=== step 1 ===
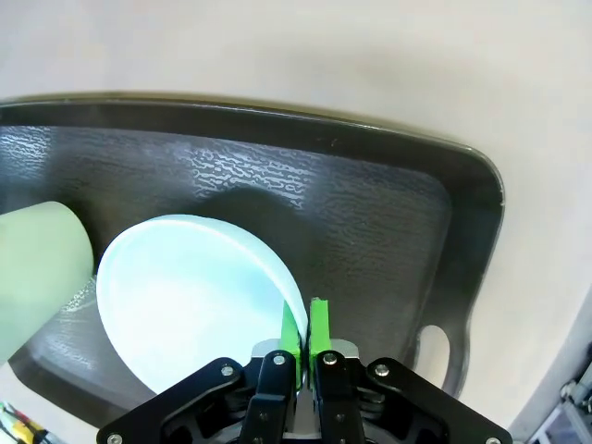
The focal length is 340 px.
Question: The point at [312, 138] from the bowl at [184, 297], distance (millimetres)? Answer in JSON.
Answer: {"result_mm": 100}

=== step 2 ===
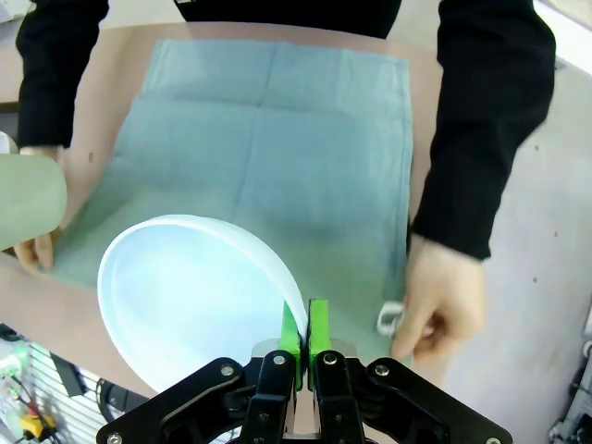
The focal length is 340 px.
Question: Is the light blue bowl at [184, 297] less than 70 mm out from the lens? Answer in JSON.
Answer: {"result": false}

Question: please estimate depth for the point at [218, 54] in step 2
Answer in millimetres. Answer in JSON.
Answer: {"result_mm": 438}

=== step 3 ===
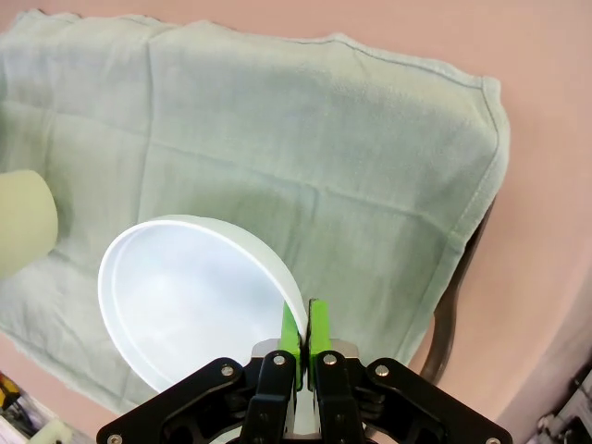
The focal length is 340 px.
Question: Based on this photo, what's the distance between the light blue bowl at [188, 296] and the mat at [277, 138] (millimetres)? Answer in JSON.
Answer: {"result_mm": 93}

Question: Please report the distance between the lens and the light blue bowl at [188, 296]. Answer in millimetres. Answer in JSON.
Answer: {"result_mm": 165}

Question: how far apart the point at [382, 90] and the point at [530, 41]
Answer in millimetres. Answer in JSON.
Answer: {"result_mm": 107}

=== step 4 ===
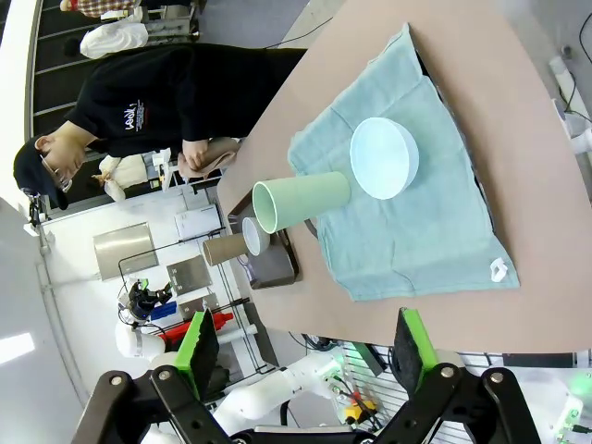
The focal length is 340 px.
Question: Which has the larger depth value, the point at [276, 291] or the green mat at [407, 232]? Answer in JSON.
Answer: {"result": "point at [276, 291]"}

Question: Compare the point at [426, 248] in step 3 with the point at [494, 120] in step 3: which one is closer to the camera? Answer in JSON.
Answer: {"result": "point at [494, 120] in step 3"}

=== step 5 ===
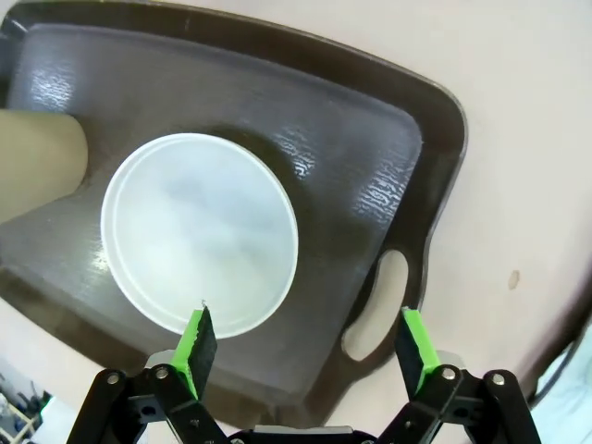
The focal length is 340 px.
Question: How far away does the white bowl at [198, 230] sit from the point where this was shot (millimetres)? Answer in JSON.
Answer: {"result_mm": 213}

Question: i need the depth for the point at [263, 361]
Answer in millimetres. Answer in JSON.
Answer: {"result_mm": 250}

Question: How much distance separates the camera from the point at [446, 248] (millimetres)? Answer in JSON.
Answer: {"result_mm": 218}

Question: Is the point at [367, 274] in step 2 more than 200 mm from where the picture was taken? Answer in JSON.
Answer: {"result": true}

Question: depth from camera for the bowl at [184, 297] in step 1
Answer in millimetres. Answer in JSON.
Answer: {"result_mm": 159}

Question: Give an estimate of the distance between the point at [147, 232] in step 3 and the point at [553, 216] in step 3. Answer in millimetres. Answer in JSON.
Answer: {"result_mm": 232}

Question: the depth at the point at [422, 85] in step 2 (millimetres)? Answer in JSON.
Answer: {"result_mm": 418}

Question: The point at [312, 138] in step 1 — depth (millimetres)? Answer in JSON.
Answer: {"result_mm": 155}

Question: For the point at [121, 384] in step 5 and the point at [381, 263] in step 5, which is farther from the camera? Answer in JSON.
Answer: {"result": "point at [381, 263] in step 5"}

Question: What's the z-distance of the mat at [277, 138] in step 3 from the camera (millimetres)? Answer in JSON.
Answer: {"result_mm": 169}

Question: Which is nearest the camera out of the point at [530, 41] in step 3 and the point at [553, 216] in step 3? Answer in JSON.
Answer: {"result": "point at [530, 41] in step 3"}

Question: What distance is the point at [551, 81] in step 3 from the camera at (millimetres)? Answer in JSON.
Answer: {"result_mm": 148}

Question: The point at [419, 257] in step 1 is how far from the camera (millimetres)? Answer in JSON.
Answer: {"result_mm": 180}

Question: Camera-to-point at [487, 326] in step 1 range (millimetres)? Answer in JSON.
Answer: {"result_mm": 191}

